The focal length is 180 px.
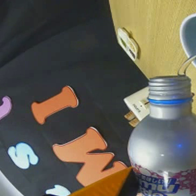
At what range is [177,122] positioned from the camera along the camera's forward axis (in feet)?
0.315

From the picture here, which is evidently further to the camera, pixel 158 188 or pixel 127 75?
pixel 127 75

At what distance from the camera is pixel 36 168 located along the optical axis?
2.487 feet

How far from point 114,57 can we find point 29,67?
0.431m

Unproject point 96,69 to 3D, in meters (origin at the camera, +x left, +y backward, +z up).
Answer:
(0.013, -0.786, 0.140)

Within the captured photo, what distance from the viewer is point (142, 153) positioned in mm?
100

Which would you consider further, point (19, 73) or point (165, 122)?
point (19, 73)

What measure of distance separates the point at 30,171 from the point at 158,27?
849 mm

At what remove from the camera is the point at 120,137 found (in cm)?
72.1

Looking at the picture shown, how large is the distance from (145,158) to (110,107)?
2.135ft

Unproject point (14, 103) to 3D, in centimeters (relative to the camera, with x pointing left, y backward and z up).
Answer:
(43.0, -83.2, -2.1)

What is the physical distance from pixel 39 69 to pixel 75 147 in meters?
0.439

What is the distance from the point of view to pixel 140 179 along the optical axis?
0.109 m

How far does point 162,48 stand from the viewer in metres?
0.357

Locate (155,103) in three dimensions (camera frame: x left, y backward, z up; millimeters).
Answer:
(-34, -102, -4)

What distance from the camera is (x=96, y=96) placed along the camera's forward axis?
766 mm

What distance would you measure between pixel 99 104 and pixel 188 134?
0.669 meters

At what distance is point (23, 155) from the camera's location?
779mm

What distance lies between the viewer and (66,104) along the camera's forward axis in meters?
0.780

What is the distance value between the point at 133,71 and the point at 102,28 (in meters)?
0.300

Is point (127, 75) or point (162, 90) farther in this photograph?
point (127, 75)
